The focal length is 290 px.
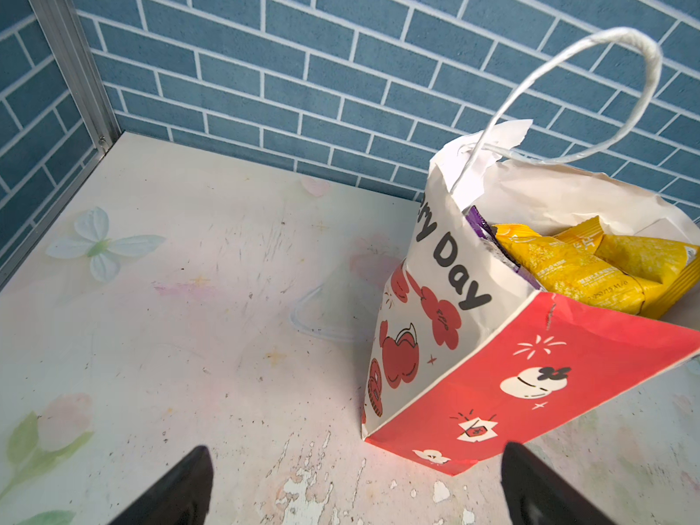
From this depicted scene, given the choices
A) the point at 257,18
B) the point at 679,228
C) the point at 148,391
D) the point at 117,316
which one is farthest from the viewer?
the point at 257,18

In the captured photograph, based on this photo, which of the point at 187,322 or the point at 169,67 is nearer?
the point at 187,322

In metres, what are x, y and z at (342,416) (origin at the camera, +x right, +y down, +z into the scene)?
(-0.009, 0.166, 0.326)

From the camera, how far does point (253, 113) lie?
0.50 m

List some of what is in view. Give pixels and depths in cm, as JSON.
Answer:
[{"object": "yellow packet", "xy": [574, 267], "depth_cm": 21.4}]

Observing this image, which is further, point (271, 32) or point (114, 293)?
point (271, 32)

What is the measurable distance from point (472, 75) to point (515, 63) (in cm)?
6.0

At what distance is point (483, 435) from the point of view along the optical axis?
22.5cm

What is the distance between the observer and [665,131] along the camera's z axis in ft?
1.66

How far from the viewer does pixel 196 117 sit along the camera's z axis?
512 mm

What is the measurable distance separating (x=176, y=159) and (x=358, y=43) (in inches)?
12.81

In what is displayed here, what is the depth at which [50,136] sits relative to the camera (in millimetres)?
447

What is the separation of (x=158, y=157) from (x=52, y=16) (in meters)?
0.18

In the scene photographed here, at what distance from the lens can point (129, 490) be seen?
25.0 centimetres

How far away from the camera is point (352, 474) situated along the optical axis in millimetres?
296

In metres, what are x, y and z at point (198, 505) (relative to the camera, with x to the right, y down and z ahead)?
(-0.042, 0.063, 0.078)

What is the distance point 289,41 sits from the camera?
433 millimetres

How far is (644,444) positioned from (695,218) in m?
0.52
